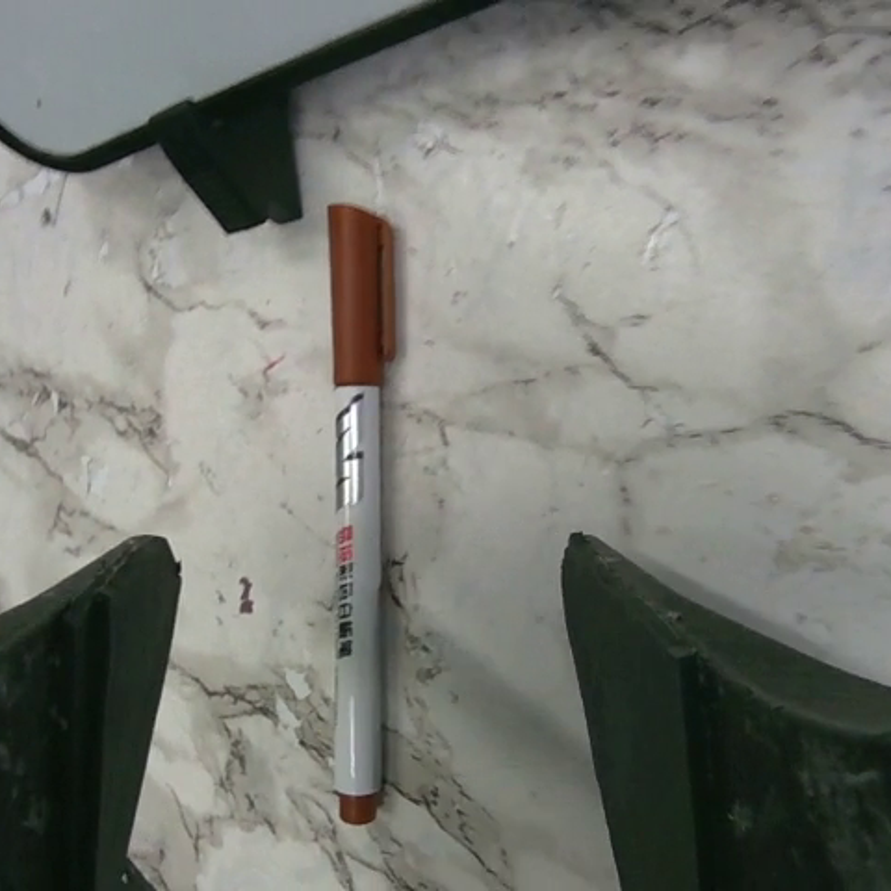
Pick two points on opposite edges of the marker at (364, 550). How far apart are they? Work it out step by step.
True span ≈ 13.8 cm
Edge pixels: (361, 208), (367, 822)
Apparent span = √((367 - 361)² + (822 - 208)²) = 614 px
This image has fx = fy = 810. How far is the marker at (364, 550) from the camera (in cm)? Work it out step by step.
Distance from the camera = focal length × true span / apparent span = 810 × 13.8 / 614 = 18.2 cm
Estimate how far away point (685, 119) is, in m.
0.154
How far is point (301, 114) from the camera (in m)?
0.201
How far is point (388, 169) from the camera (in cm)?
18.8
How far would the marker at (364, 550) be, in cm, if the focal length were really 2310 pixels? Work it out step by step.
Distance from the camera = focal length × true span / apparent span = 2310 × 13.8 / 614 = 51.9 cm
